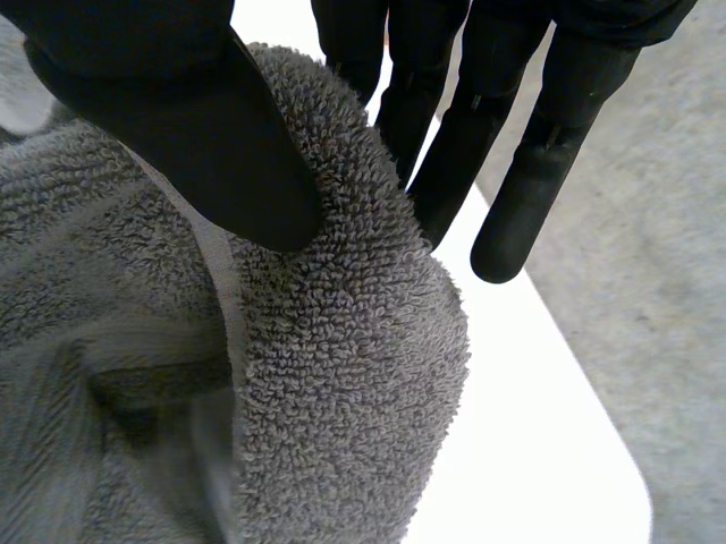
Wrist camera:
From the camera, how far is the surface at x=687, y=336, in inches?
Roughly 22.6 in from the viewpoint.
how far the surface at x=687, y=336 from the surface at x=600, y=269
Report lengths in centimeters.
Roughly 13.3 cm.
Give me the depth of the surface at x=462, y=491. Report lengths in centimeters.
Roughly 35.2 cm from the viewpoint.
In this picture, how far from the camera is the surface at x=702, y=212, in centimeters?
54.0 cm, roughly.
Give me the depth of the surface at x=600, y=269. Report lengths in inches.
24.4 in.
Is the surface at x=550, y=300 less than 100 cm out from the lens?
Yes
